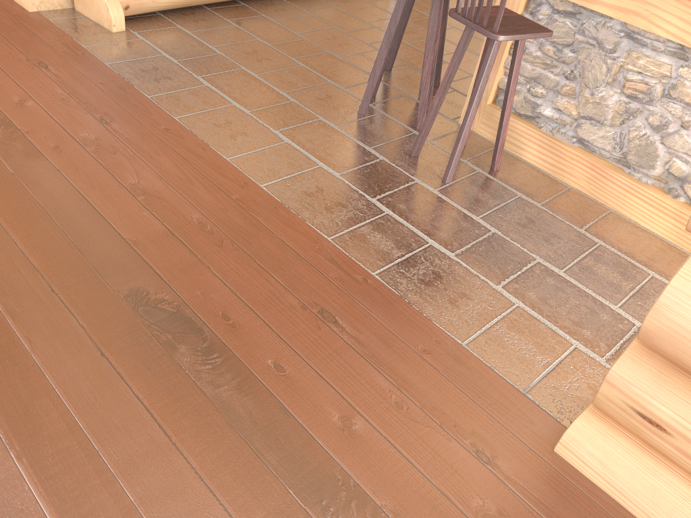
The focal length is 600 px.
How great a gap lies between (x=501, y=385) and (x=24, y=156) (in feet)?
8.17

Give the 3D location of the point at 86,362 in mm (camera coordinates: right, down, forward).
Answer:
(-900, 360, 2082)

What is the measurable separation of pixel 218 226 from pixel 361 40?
2.86 meters

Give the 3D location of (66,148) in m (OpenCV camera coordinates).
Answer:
(-1.43, -0.57, 3.08)

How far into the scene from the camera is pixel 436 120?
4.04 m

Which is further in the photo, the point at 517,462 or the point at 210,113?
the point at 210,113

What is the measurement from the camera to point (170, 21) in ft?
15.2

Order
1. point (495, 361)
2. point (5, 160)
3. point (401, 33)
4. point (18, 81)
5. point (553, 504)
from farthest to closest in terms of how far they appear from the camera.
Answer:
point (401, 33) > point (18, 81) > point (5, 160) > point (495, 361) > point (553, 504)

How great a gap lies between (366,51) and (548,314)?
2.97 meters

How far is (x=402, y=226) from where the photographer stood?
302 centimetres

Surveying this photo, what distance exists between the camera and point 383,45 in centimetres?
366

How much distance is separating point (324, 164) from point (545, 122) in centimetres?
143

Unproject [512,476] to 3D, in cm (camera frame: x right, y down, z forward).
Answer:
(56, 73, 201)

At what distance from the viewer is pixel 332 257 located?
2743 mm

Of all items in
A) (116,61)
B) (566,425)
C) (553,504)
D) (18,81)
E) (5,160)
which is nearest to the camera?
(553,504)

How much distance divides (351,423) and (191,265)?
3.25ft

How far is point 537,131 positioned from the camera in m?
3.67

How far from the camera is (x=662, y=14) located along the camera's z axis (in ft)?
9.72

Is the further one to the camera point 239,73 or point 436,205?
point 239,73

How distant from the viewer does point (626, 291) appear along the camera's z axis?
2910mm

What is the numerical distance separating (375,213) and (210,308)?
1.07m

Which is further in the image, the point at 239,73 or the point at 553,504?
the point at 239,73

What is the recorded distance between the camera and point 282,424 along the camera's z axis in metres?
2.02
